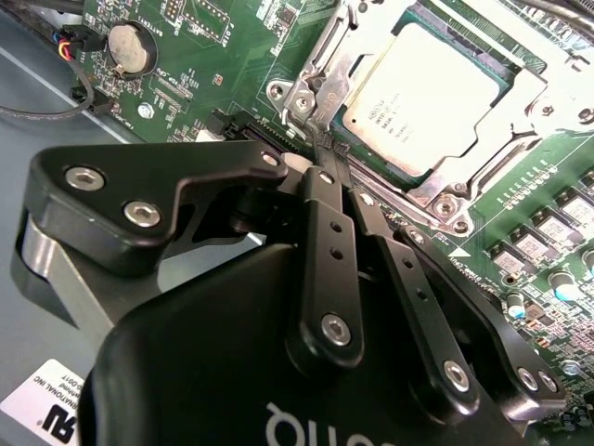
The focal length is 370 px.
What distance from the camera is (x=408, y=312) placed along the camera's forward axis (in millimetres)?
84

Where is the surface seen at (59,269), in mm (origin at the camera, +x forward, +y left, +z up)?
(71, 46, -9)

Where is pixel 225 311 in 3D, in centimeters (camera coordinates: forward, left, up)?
(6.9, 1.3, -1.7)

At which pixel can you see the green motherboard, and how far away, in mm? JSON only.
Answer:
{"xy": [204, 55], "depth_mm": 157}

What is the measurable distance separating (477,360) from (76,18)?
0.761 feet

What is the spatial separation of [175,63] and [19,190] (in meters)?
0.082

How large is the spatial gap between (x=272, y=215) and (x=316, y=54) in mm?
64

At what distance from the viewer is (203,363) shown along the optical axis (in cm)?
5.9

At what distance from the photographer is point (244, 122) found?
15.7cm

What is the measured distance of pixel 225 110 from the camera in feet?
0.544

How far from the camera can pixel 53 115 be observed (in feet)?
0.531

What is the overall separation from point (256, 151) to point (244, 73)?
0.185ft

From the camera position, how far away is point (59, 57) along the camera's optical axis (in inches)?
7.83

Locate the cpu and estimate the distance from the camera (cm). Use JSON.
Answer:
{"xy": [429, 92], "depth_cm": 12.7}

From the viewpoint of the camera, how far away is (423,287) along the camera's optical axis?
0.318 feet

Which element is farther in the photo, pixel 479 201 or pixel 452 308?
pixel 479 201

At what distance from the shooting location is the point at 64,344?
112 millimetres

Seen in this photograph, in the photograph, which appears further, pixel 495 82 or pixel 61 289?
pixel 495 82
